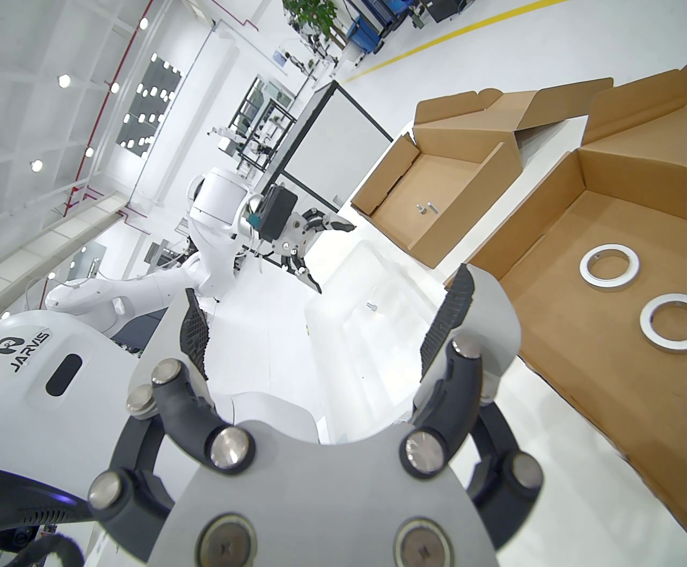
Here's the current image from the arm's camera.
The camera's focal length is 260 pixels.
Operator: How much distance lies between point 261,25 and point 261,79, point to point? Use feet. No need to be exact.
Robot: 3 feet
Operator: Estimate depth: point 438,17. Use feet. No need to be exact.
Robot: 9 feet
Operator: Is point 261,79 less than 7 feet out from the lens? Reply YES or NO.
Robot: NO
